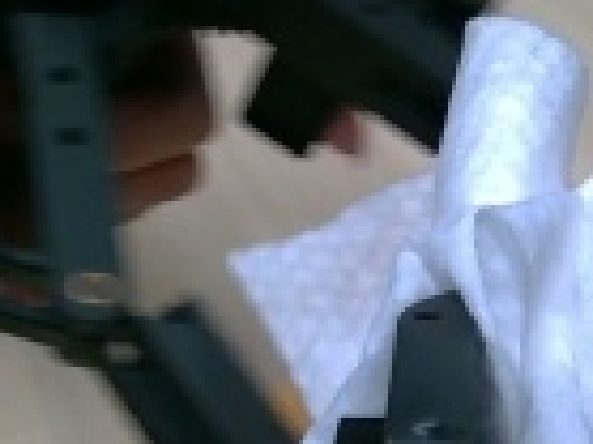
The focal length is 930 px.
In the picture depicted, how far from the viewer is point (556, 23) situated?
41.4 centimetres

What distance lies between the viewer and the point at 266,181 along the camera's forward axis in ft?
1.11

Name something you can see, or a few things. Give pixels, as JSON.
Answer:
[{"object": "white wipe", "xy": [543, 318]}]

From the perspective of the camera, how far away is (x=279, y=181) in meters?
0.34

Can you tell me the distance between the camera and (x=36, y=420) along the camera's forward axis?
263 mm

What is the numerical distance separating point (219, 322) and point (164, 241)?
4.2 centimetres

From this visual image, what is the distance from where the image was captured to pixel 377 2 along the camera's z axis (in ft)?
0.58

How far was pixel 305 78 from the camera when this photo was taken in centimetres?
20.0

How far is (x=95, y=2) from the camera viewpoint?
0.559 feet

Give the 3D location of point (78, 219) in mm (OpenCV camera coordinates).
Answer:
(-31, 0, 141)

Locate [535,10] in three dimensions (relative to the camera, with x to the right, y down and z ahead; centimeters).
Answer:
(11.1, -9.7, 42.3)

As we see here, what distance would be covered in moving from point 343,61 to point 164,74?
0.139 ft

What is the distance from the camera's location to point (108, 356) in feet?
0.44
